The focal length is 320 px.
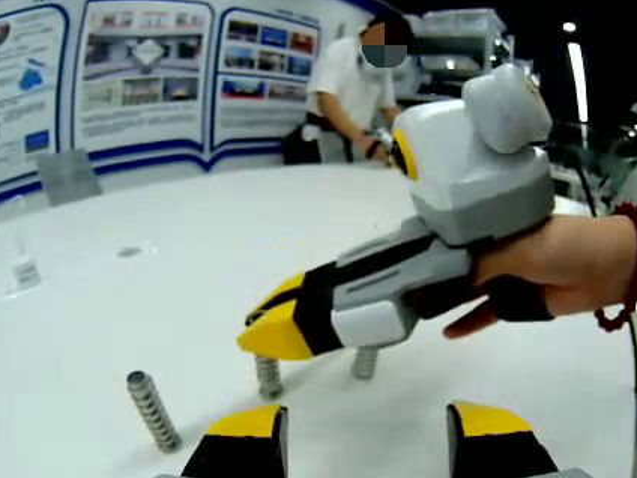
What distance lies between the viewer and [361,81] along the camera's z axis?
1405 millimetres

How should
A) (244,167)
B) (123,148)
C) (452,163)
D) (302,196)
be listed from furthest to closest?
(244,167) > (123,148) > (302,196) > (452,163)

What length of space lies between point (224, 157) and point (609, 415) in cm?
250.6

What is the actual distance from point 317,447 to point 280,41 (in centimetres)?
275.1

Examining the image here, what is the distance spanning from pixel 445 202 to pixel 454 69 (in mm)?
4008

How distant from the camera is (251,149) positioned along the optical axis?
2.464m

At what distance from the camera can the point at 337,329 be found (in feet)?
0.457

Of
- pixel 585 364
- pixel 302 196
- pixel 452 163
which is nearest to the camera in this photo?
pixel 452 163

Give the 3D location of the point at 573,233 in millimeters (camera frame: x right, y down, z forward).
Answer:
(120, -4, 116)

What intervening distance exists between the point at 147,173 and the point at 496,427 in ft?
7.590

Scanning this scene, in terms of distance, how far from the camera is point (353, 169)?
1.354 metres

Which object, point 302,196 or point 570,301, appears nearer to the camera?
point 570,301

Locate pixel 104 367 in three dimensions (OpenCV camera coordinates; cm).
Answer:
(-18.2, 10.1, 20.5)

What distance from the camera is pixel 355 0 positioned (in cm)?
256.2

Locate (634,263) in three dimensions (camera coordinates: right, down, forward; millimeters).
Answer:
(159, 10, 101)

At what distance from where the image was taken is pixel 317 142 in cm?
152.3

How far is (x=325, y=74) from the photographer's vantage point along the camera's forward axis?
1328mm

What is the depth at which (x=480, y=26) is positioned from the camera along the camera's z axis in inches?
69.27

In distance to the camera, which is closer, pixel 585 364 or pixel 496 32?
pixel 585 364

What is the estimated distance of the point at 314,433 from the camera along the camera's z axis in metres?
0.171

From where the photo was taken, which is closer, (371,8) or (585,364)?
(585,364)

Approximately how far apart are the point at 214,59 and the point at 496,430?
247.4 cm

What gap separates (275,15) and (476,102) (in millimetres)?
2721
